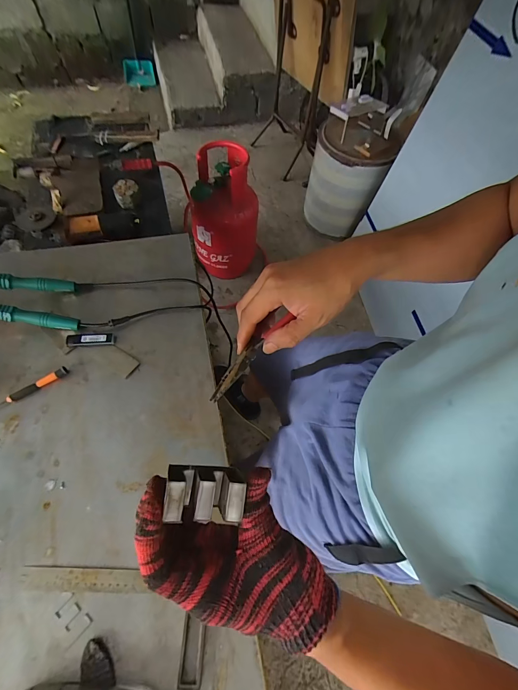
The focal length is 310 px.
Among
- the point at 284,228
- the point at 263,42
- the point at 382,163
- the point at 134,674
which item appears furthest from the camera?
the point at 263,42

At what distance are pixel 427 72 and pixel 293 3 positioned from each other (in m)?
0.912

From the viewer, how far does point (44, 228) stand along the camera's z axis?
0.823 meters

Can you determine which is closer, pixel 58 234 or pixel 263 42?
pixel 58 234

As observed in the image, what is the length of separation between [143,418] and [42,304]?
0.332 m

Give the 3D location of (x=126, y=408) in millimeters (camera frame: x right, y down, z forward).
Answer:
(-221, 106, 524)

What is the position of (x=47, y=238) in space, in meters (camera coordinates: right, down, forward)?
(-0.570, -0.288, 0.843)

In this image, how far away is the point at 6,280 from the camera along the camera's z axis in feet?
1.870

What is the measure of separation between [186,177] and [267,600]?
7.412ft

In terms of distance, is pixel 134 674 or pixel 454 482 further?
pixel 134 674

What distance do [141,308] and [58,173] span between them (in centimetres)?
66.8

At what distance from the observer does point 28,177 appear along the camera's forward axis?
91.8 centimetres

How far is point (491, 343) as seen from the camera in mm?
261

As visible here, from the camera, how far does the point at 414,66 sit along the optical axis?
2017mm

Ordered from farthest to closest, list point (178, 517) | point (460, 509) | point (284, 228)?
point (284, 228), point (460, 509), point (178, 517)

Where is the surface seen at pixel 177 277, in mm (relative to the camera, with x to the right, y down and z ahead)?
(-167, -139, 645)

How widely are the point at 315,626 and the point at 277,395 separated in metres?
0.582

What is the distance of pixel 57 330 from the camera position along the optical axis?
1.885ft

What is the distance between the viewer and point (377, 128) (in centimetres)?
147.7

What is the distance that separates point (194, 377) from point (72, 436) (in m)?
0.211

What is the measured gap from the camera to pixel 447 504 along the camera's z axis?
28.0cm

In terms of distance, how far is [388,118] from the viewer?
1.449 meters
